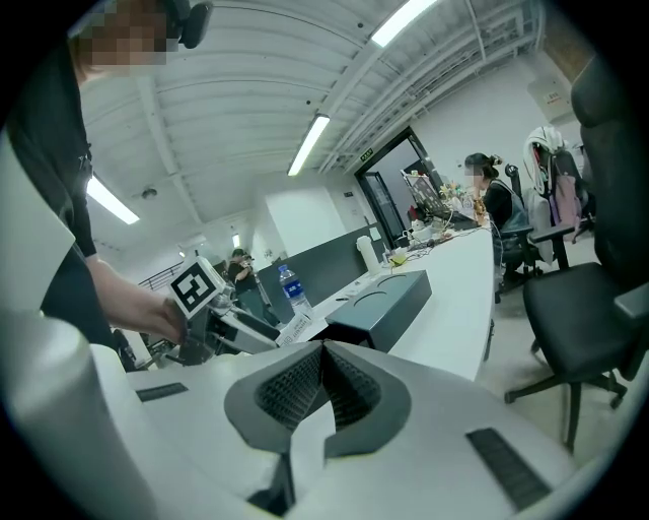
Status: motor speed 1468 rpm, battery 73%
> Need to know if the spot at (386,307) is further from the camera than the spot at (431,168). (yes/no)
no
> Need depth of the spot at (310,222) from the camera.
9.2 ft.
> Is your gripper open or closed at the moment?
Closed, or very nearly so
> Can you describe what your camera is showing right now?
My gripper is in front of a white desk in an office, with a person standing close by on the left and other people and black office chairs further back.
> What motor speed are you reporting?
1468 rpm
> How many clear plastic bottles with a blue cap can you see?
One
